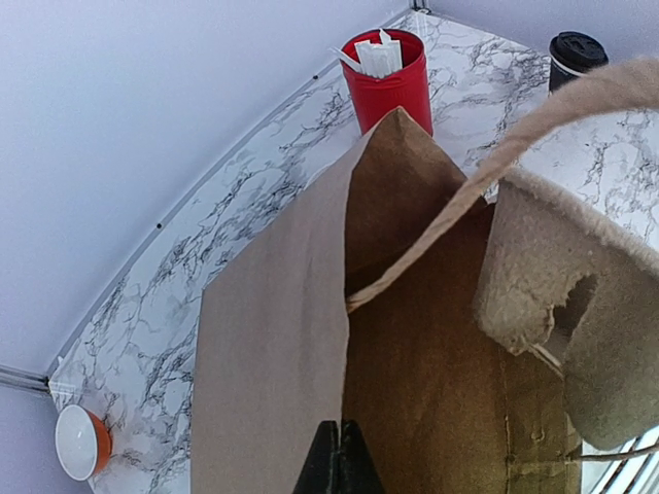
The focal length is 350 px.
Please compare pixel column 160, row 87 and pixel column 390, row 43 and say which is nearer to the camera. pixel column 390, row 43
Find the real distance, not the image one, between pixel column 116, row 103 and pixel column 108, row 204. 166 millimeters
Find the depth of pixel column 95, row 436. 360 millimeters
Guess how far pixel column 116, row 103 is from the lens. 401 millimeters
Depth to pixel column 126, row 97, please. 406 millimeters
